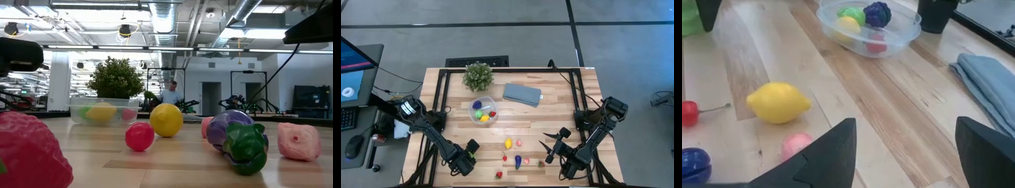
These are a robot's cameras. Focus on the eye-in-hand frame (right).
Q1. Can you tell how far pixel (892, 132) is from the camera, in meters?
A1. Roughly 0.307 m

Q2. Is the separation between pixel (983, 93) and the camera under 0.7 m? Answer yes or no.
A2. Yes

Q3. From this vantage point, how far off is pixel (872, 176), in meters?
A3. Roughly 0.257 m

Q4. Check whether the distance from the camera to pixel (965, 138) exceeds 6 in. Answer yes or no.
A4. No

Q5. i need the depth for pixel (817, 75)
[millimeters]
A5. Roughly 377 mm

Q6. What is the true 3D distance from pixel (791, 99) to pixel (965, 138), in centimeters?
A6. Roughly 21.2 cm

